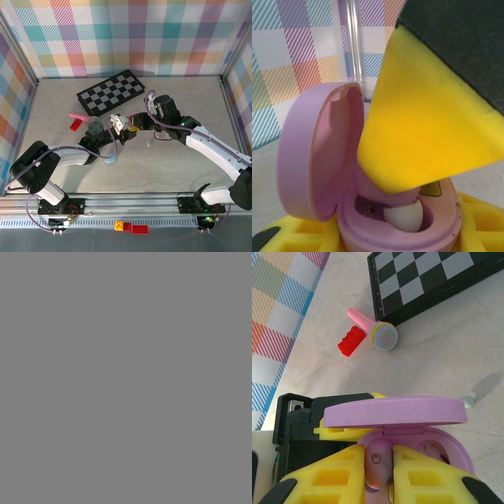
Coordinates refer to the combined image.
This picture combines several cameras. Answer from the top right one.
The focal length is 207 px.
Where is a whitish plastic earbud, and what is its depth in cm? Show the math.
Pixel: (403, 216)
Edges: (388, 222), (422, 214)
Size in pixels = √((422 − 388)² + (222 − 214)²) = 35 px
Real size ≈ 1.0 cm
Depth = focal length × real size ÷ size in pixels = 207 × 1.0 ÷ 35 = 5.9 cm
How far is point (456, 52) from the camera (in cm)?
3.6
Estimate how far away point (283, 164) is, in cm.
4.4
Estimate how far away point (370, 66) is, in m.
0.77
